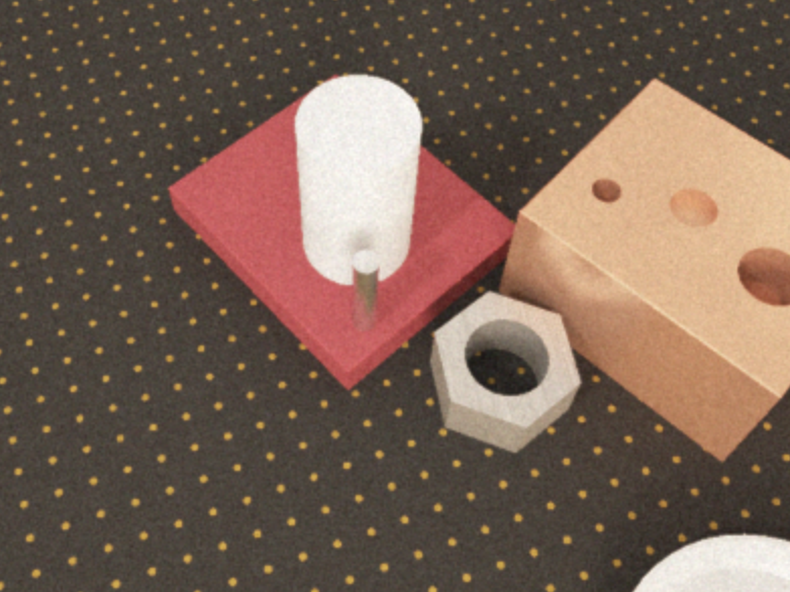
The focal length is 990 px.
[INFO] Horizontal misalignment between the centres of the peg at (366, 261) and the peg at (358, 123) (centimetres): 3.0
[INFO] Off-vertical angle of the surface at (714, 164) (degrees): 90
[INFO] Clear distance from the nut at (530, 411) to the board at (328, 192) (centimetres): 1.0
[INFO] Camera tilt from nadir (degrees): 29
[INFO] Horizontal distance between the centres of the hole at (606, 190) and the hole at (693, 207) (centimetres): 2.5
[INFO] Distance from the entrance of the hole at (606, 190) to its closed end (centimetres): 0.9
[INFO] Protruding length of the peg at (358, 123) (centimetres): 6.0
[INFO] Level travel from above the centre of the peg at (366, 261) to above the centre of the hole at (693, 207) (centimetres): 9.7
